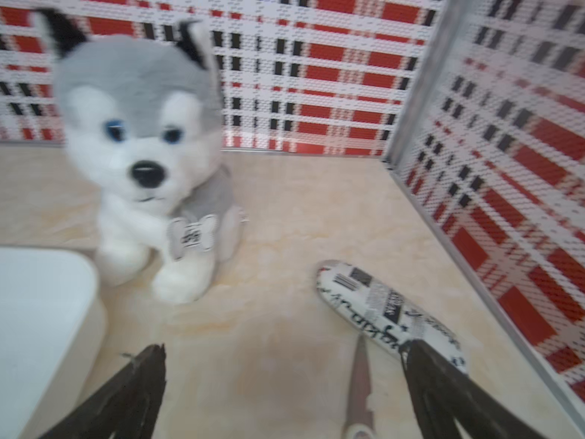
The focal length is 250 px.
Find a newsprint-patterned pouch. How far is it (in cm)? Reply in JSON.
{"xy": [387, 310], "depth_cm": 25.2}
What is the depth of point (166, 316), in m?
0.26
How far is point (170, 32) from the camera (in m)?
0.42
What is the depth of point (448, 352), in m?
0.23
